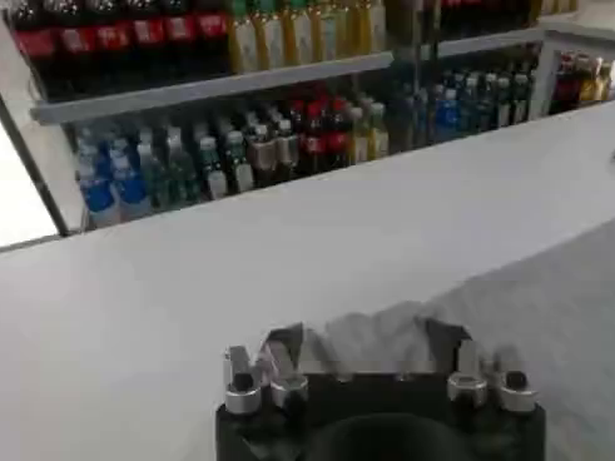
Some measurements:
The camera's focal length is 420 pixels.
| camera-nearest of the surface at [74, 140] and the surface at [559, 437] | surface at [559, 437] |
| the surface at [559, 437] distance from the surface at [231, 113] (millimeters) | 1100 |
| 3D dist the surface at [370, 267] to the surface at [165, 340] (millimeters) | 124 |
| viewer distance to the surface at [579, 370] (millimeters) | 183 |
